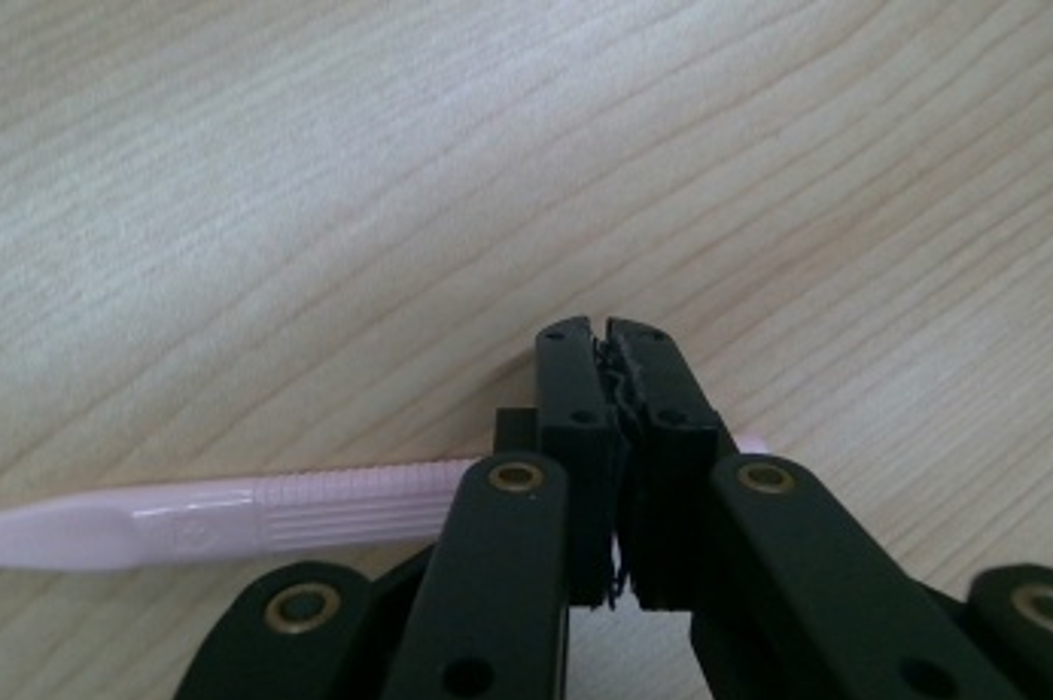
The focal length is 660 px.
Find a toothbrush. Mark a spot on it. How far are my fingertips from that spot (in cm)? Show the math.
Where the fingertips would meet: pixel (589, 409), depth ≈ 11.4 cm
Toothbrush: pixel (117, 528), depth ≈ 10.3 cm
Forward = object depth - fingertip depth = 10.3 - 11.4 = -1.1 cm
Right of the fingertips ≈ -7.5 cm
Down from the fingertips ≈ 1.8 cm
Distance = sqrt(forward^2 + right^2 + down^2) = sqrt((-1.1)^2 + (-7.5)^2 + 1.8^2) = 7.8 cm
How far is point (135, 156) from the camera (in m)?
0.099
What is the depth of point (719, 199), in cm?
11.6
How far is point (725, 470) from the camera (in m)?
0.074
